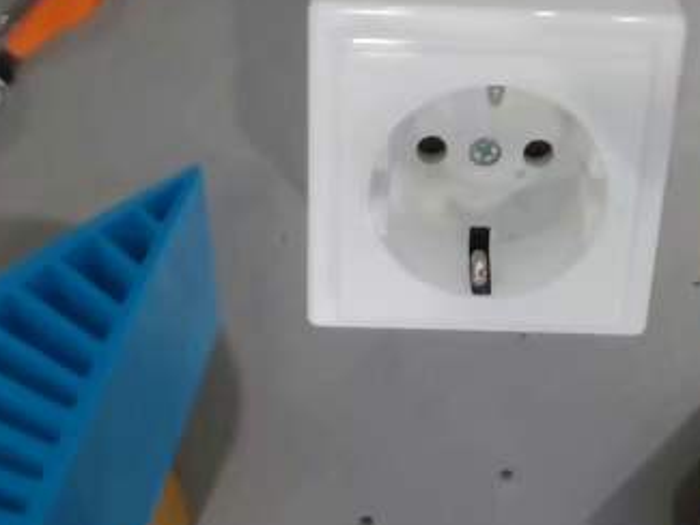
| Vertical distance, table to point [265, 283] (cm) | 0.0 |
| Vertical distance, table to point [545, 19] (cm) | 4.4 |
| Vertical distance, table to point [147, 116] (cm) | 0.0 |
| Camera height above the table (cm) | 24.3 |
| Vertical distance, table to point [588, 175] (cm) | 4.2 |
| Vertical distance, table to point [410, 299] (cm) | 5.0 |
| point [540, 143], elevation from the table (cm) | 3.3 |
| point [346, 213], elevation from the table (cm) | 4.9 |
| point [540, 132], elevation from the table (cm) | 3.4 |
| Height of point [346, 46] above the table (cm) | 4.7 |
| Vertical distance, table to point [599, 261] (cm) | 4.8 |
